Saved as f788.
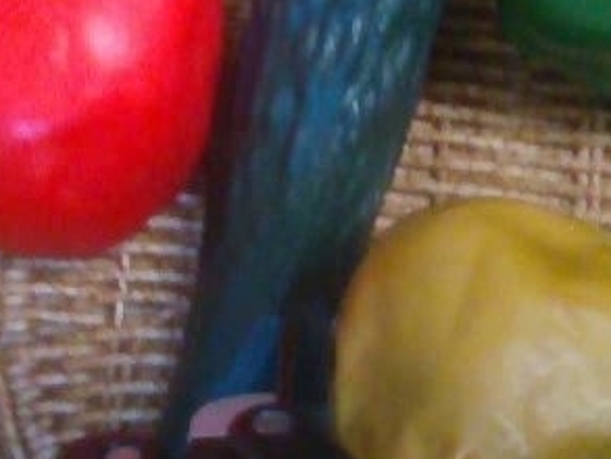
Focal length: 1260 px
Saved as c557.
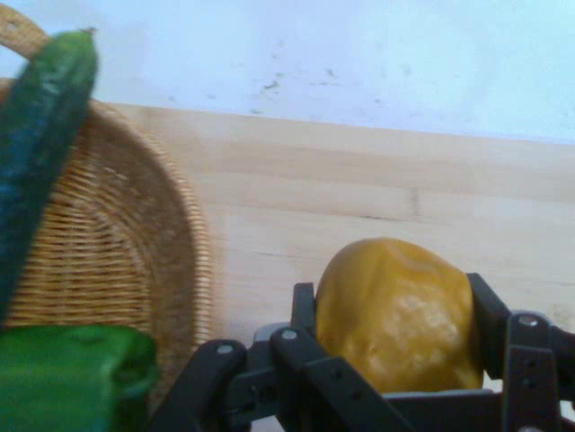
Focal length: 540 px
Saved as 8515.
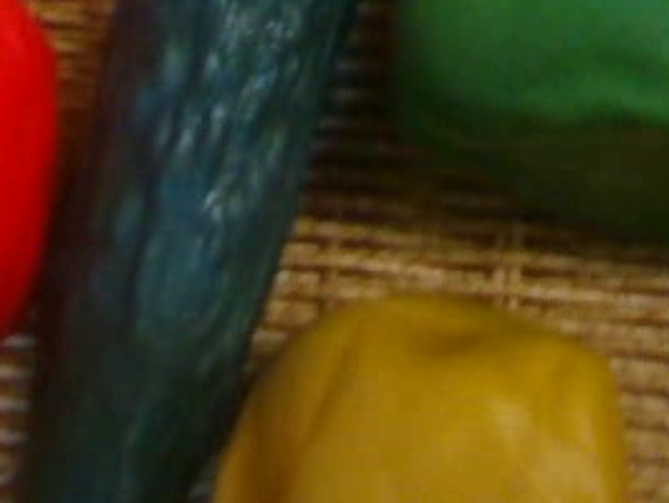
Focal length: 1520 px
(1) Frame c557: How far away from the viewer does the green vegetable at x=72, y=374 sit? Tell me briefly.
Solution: Somewhere near 26.1 cm.
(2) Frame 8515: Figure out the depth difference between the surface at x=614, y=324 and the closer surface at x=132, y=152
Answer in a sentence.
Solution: The gap is 3.4 cm.
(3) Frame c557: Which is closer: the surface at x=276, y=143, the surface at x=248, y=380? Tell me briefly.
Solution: the surface at x=248, y=380
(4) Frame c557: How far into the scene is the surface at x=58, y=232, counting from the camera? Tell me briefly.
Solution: 33.3 cm, roughly.
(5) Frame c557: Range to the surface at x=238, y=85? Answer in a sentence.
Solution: The depth is 39.4 cm.
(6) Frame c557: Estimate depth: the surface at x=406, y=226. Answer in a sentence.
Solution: I'd say 36.1 cm.
